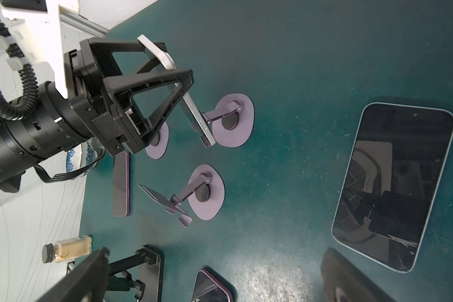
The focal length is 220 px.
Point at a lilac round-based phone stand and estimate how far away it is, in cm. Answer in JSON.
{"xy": [155, 150], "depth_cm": 48.8}
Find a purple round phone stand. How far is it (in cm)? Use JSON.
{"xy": [207, 210], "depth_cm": 37.2}
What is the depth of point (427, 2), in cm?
22.4
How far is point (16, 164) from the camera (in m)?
0.19
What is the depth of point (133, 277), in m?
0.47
